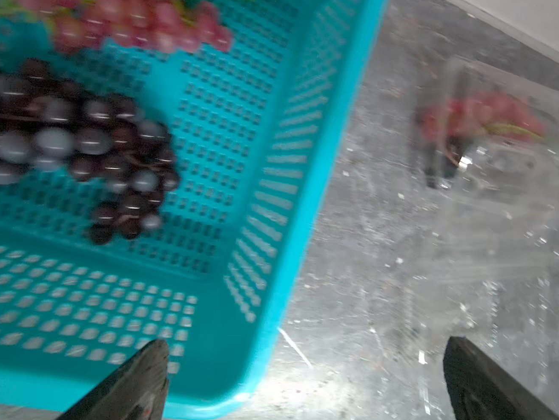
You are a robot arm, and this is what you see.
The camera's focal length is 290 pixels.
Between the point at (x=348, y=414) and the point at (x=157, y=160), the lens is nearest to the point at (x=157, y=160).
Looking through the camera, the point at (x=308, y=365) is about 30.3 centimeters away.
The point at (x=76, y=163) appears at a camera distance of 20.0 centimeters.
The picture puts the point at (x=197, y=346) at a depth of 21.0 centimeters.
